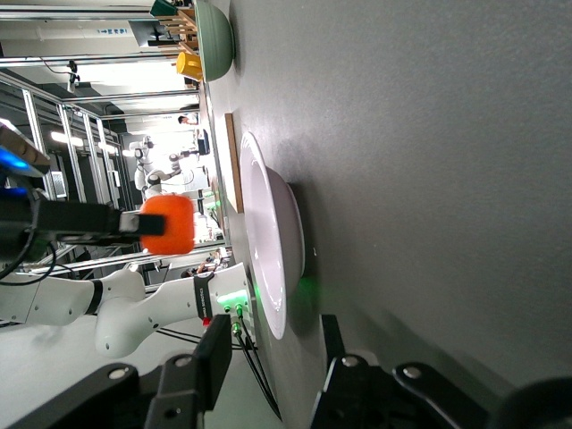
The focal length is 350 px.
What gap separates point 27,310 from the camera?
726mm

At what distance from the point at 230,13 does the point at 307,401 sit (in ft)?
2.02

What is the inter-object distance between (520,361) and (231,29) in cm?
63.2

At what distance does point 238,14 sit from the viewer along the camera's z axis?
0.52 meters

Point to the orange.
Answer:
(168, 224)

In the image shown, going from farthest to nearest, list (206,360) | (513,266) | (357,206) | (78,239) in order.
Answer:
(78,239) > (357,206) > (206,360) > (513,266)

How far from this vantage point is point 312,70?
0.25 metres

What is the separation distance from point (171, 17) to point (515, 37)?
1281 millimetres

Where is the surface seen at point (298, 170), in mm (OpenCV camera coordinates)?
(9, -42, 317)

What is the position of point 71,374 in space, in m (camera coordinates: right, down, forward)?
(-0.596, 0.438, 0.942)

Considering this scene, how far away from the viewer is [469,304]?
124mm

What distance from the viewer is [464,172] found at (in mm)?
118

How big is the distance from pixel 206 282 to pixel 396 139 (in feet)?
2.77

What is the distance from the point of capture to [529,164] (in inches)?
3.70

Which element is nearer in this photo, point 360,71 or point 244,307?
point 360,71

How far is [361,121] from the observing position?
18.4 cm

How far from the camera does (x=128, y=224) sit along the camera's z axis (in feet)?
1.32

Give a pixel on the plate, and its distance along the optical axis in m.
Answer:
(268, 251), 0.432 m

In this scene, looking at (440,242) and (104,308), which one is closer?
(440,242)
